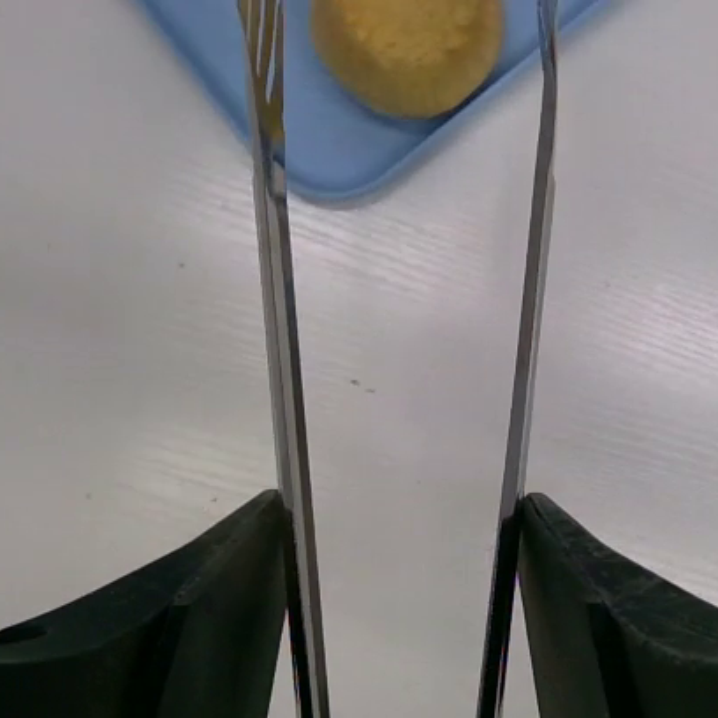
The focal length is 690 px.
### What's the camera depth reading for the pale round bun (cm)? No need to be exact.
about 22 centimetres

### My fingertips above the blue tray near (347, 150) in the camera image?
no

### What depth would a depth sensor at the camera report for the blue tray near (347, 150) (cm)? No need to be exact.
about 26 centimetres

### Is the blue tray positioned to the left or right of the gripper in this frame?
left

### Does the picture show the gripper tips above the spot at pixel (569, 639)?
yes

